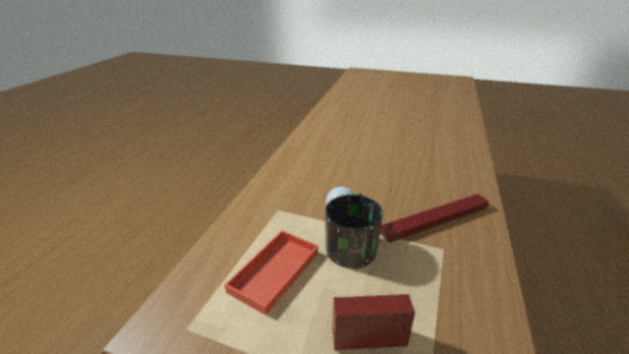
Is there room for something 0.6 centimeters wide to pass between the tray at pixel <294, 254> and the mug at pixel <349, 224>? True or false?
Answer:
true
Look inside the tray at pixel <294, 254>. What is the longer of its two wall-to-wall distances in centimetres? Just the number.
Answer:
14.6
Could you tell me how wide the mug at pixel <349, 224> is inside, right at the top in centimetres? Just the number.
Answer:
9.4
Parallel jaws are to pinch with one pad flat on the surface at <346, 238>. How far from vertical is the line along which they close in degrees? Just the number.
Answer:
89
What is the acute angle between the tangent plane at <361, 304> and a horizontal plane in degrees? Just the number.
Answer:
0
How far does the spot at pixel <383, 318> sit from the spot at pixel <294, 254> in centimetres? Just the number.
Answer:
22.4
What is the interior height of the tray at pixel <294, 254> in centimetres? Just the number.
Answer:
1.7
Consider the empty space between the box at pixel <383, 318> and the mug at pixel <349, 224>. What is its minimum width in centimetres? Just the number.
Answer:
11.3
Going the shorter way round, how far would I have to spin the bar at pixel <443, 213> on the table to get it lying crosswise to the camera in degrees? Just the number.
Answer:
25
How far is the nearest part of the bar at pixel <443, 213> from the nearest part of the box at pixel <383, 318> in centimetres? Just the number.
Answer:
17.7
